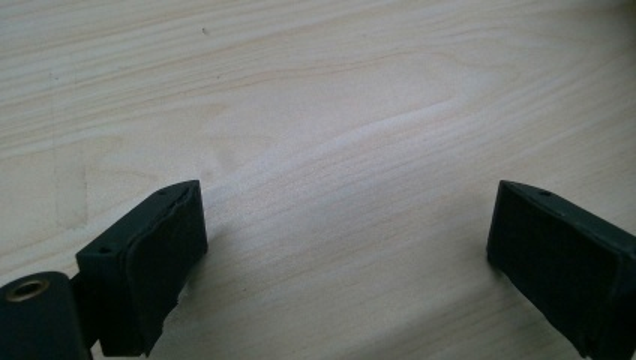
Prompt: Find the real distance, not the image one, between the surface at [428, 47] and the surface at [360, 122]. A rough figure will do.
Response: ~0.05 m

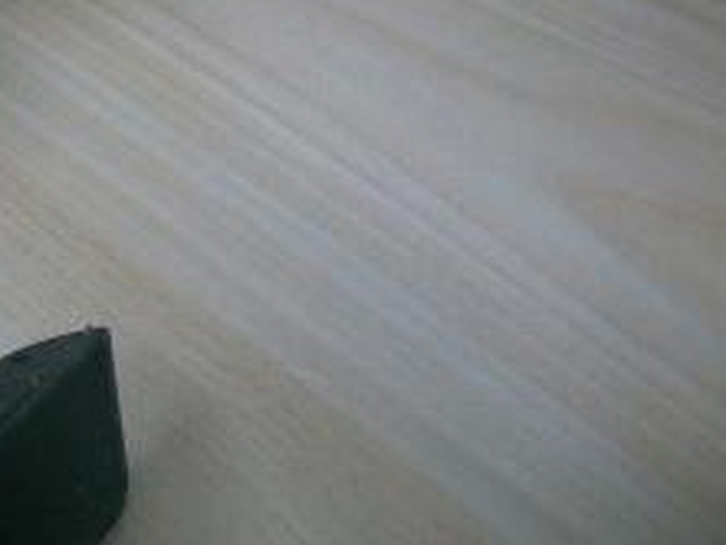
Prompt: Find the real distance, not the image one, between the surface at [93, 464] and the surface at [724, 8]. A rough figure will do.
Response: ~0.14 m

